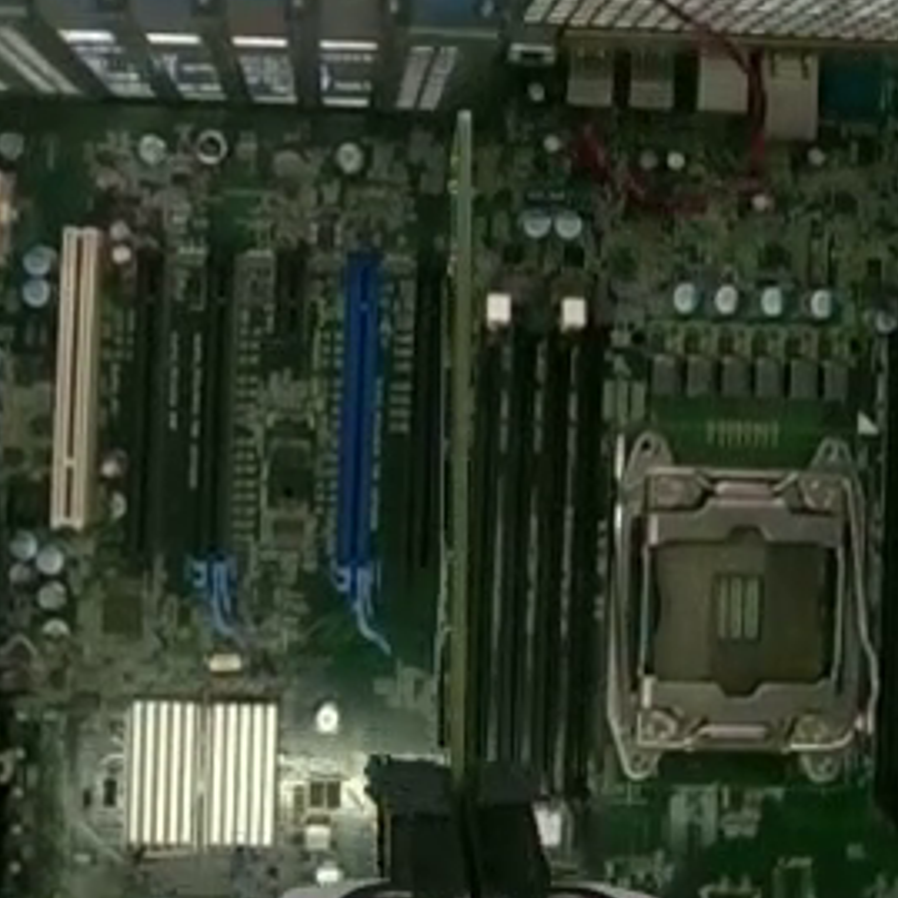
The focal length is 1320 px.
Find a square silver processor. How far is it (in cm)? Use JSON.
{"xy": [736, 619], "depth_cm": 39.0}
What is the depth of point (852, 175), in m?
0.398
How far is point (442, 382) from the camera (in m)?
0.389
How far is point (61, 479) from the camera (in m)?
0.370
